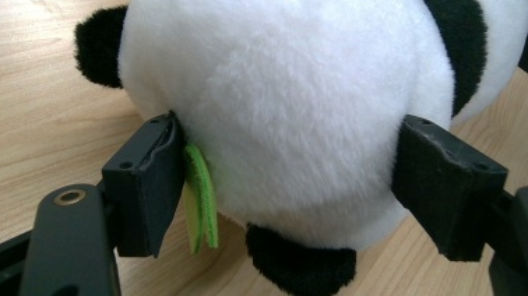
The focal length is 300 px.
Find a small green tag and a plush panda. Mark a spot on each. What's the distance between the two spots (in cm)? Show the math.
Small green tag: pixel (199, 203), depth ≈ 9.2 cm
Plush panda: pixel (289, 52), depth ≈ 9.0 cm
Gap in the image plane ≈ 5.3 cm
Depth gap = 9.2 − 9.0 = 0.2 cm
Straight-line distance = √(gap in the image plane² + depth gap²) = √(5.3² + 0.2²) = 5.3 cm
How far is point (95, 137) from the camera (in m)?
0.149
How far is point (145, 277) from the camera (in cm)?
12.0
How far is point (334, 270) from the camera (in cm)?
9.8
